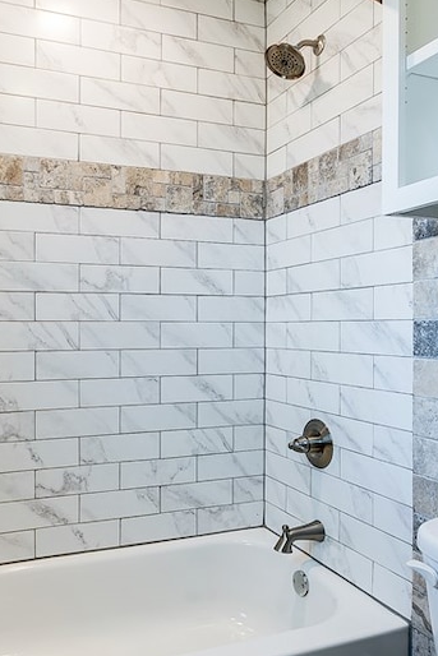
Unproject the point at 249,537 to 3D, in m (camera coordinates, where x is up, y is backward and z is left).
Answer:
(-0.84, -2.28, -0.11)

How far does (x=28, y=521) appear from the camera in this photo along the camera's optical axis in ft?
6.44

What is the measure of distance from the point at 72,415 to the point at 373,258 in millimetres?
1178

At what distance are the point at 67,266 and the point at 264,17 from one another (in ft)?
4.49

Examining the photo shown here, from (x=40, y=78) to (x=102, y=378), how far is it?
112 cm

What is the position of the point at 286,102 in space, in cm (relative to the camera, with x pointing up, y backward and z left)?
(89, -224, -26)

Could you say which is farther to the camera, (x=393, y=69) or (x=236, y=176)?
(x=236, y=176)

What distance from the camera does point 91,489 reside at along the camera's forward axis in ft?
6.76

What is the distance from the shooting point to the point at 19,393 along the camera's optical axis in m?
1.94

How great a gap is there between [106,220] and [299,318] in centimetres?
82

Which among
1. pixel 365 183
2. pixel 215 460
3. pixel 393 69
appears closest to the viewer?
pixel 393 69

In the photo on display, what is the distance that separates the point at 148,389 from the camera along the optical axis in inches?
84.9

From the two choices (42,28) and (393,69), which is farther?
(42,28)

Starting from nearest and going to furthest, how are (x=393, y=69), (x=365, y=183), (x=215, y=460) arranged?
(x=393, y=69), (x=365, y=183), (x=215, y=460)

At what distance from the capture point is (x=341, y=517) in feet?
6.41

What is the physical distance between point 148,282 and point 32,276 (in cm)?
45

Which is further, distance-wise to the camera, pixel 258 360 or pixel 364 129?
pixel 258 360

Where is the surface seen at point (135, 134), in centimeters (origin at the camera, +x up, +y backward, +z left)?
(75, -212, 33)

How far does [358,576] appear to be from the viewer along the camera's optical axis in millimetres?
1885

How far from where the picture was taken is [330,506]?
2.01m

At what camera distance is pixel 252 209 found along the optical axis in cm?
237

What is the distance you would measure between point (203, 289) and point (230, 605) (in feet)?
4.08

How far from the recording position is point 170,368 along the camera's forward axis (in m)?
2.20
